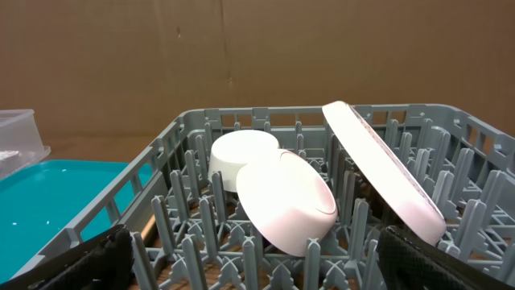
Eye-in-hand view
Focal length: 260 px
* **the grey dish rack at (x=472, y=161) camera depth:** 15 inches
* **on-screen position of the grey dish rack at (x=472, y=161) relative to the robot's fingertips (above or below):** above
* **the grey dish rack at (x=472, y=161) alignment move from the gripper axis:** right: 13 inches; down: 5 inches
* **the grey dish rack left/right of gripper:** right
